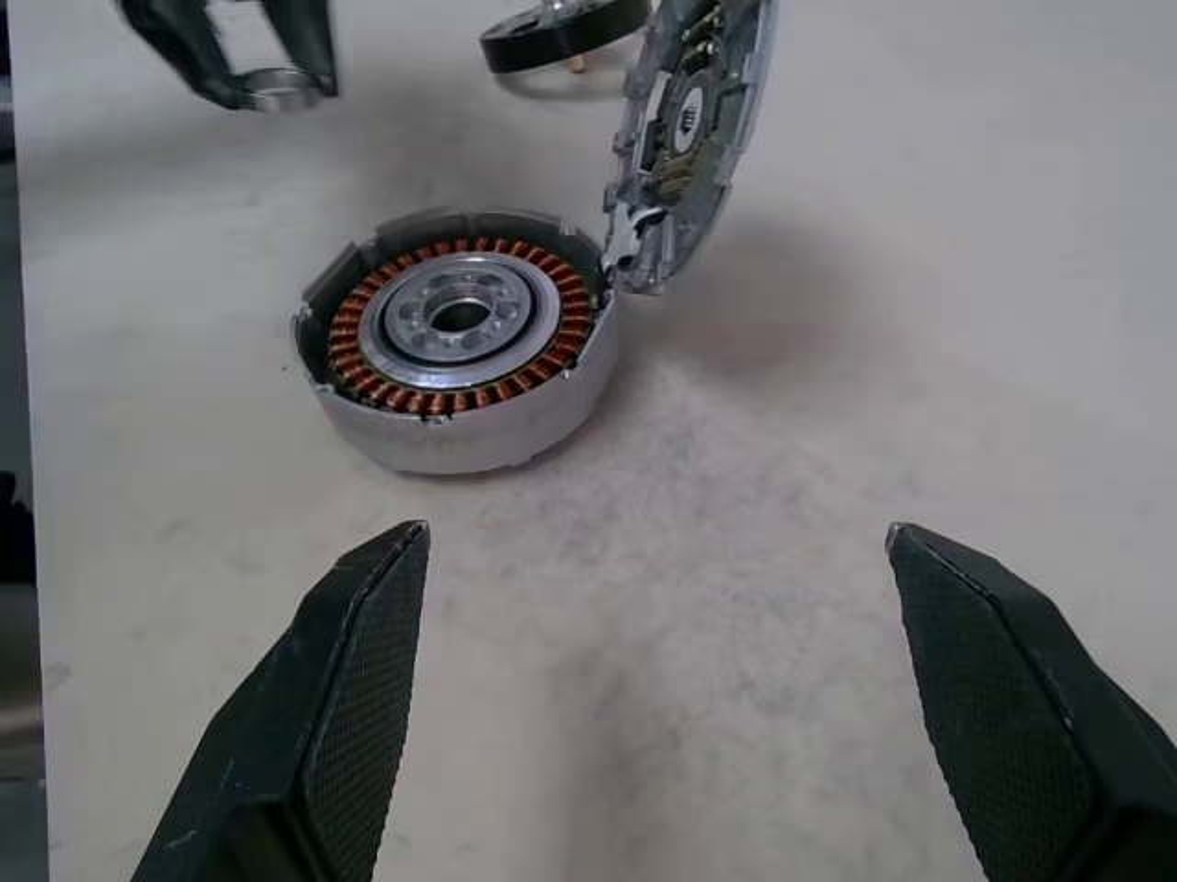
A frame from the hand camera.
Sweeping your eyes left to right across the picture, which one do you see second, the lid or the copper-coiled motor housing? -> The lid.
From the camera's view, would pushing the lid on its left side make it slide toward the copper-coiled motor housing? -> No.
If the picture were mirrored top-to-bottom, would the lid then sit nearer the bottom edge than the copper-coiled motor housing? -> Yes.
